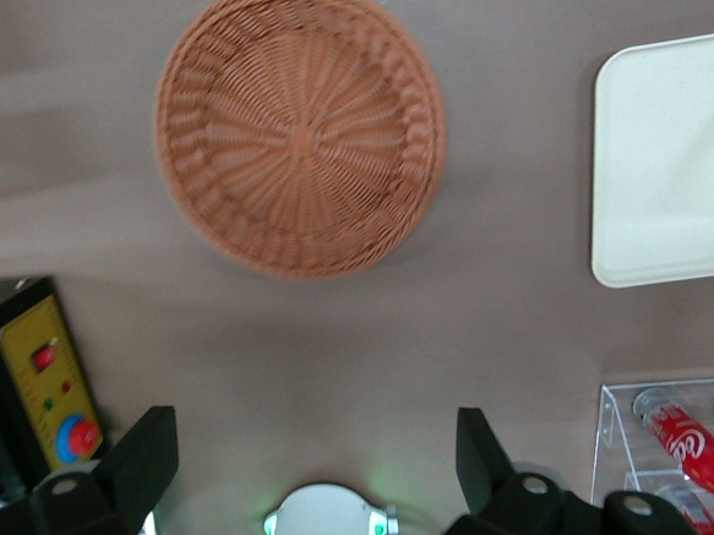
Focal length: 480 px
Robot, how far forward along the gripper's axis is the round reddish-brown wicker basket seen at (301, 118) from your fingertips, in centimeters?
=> About 38 cm along the axis.
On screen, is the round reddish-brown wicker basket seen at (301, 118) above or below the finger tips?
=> In the photo, the round reddish-brown wicker basket seen at (301, 118) is above the finger tips.
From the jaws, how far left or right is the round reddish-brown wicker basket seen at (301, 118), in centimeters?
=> 4 cm left, approximately.
